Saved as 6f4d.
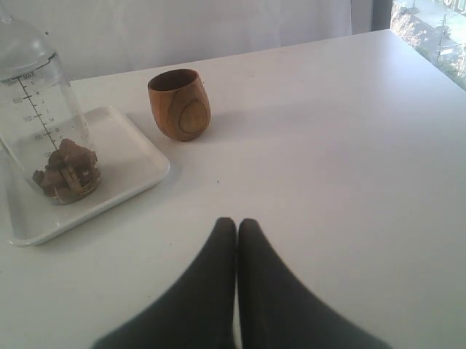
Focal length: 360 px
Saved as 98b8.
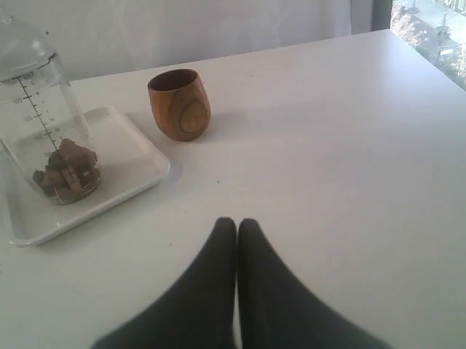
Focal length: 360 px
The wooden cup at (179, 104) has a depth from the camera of 0.470 m.
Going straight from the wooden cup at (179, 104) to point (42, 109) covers 0.164 m.
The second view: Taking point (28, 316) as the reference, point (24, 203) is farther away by 0.132 m.
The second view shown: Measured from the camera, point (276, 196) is 0.375 m away.
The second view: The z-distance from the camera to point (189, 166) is 0.448 m.
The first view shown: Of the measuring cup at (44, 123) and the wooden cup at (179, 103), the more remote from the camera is the wooden cup.
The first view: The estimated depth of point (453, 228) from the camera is 0.307 m.
